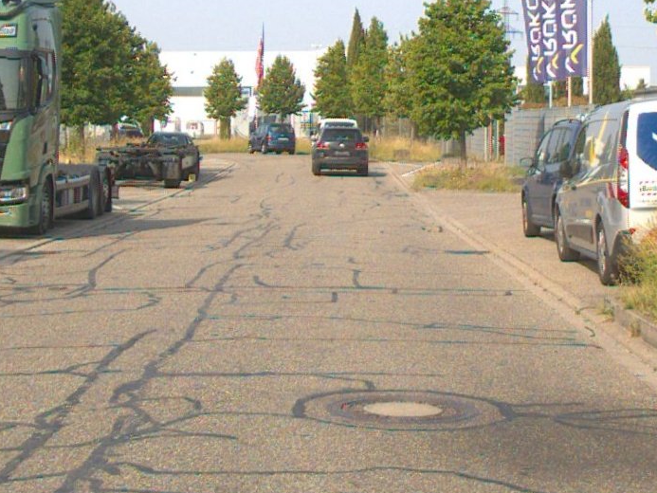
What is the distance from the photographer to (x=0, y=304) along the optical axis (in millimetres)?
14163

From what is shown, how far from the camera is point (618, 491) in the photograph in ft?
21.9

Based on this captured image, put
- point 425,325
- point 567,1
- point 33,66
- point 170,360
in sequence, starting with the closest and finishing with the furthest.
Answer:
point 170,360
point 425,325
point 33,66
point 567,1

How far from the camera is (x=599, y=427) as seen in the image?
8063 millimetres

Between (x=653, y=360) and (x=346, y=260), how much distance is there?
8.70m

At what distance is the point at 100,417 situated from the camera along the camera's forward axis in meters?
8.41

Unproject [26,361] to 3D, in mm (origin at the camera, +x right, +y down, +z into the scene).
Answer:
(-2028, 730, 10414)

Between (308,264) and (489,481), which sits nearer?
(489,481)

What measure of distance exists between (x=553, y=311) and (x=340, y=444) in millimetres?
6280

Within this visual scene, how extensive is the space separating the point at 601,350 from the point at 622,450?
3524mm

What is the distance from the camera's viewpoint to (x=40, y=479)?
22.6 feet

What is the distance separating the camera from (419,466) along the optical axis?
699cm

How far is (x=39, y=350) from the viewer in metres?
10.9

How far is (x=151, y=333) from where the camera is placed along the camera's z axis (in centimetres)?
1163

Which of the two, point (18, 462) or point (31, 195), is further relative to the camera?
point (31, 195)

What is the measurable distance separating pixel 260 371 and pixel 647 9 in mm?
3965

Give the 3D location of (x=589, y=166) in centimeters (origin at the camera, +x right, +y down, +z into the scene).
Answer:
(249, -73, 1457)

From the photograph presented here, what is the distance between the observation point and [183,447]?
7.44 m

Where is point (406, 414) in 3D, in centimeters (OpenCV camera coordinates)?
(42, 86, 837)

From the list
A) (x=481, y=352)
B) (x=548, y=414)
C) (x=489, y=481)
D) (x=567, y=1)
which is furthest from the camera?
(x=567, y=1)

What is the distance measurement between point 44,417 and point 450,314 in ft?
18.0

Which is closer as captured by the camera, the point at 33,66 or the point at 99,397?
the point at 99,397

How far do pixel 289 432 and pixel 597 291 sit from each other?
24.1 feet
